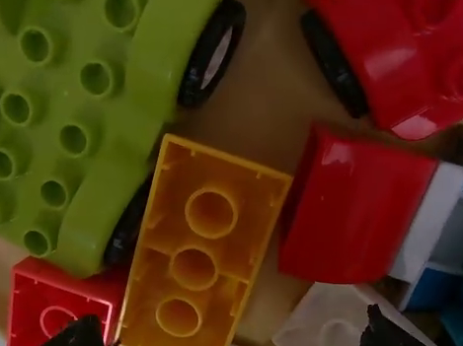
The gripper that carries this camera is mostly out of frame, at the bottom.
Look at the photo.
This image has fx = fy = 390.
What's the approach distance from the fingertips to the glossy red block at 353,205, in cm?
Approx. 0.8 centimeters

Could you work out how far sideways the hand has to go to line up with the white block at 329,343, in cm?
Right by 2.7 centimeters

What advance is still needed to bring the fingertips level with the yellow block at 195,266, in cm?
Approx. 1.4 centimeters

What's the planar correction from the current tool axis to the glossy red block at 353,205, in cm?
Right by 2.8 centimeters and up by 3.2 centimeters

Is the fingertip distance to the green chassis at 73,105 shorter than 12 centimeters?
Yes

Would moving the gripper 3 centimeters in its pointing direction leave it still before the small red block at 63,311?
No

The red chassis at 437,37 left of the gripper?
No

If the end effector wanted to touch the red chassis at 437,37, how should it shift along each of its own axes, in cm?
Right by 4.1 centimeters, up by 6.8 centimeters and forward by 1.1 centimeters

